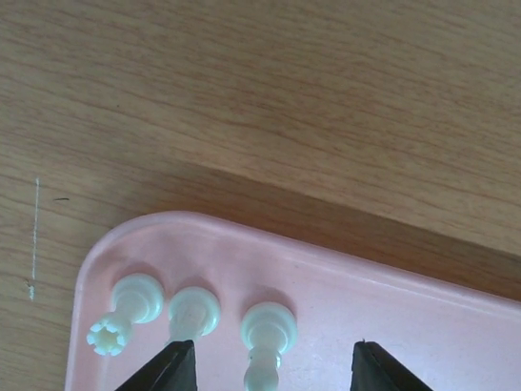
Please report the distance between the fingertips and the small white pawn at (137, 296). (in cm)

5.3

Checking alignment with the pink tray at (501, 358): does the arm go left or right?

right

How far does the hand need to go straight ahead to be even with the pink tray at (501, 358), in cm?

2.9

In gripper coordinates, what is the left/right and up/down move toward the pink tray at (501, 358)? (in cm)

right by 8.1; down by 2.5

